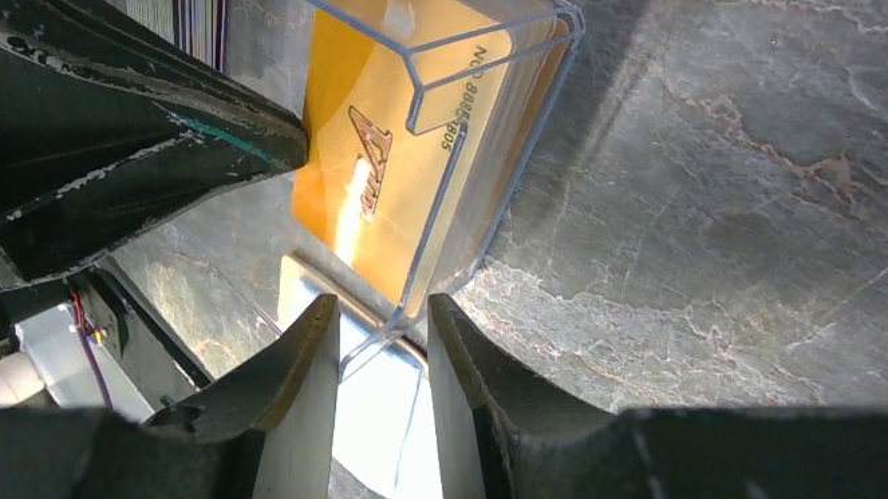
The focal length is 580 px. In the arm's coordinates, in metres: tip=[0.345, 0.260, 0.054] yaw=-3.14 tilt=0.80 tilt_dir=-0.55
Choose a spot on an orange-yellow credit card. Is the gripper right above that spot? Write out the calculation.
Orange-yellow credit card: at (366, 185)
Spot straight below the gripper: (433, 272)
Error right in the picture: about -0.016 m
Error up in the picture: about 0.025 m
Picture right, in the arm's axes = (cos(yaw), sin(yaw)) = (cos(-3.14), sin(-3.14)) = (-1.000, -0.002)
Picture up, in the arm's axes = (-sin(yaw), cos(yaw)) = (0.002, -1.000)
Move = error right * picture right + error up * picture up = -0.016 * (-1.000, -0.002) + 0.025 * (0.002, -1.000) = (0.016, -0.025) m
New position = tip + move = (0.345, 0.260) + (0.016, -0.025) = (0.361, 0.235) m
Distance to move = sqrt(0.016^2 + (-0.025)^2) = 0.030 m
Lined up (within 0.02 m)? 0.030 >= 0.02, so no
